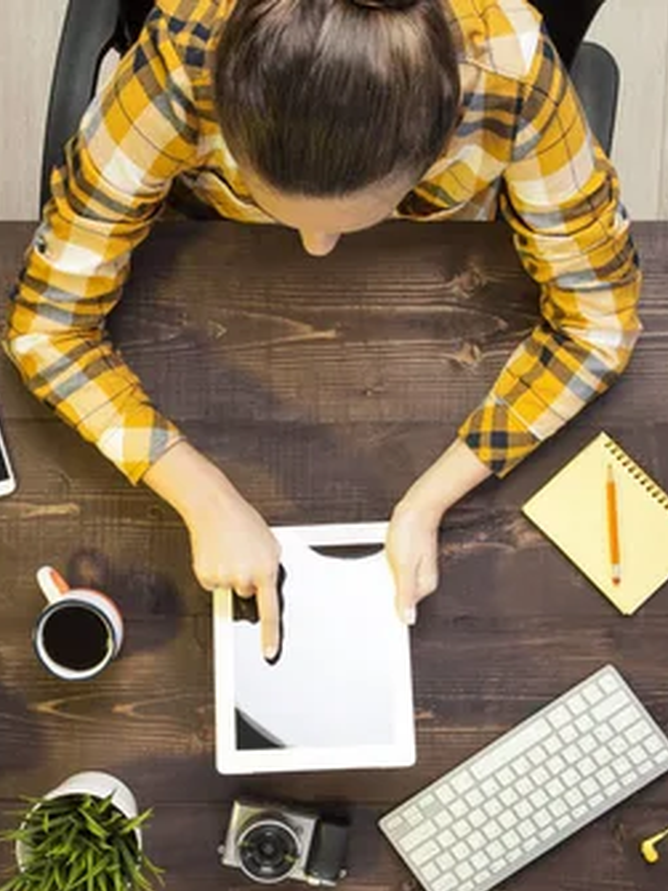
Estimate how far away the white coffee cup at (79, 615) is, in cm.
132.3
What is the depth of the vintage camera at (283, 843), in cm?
132.5
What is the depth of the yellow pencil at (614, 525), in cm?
134.8
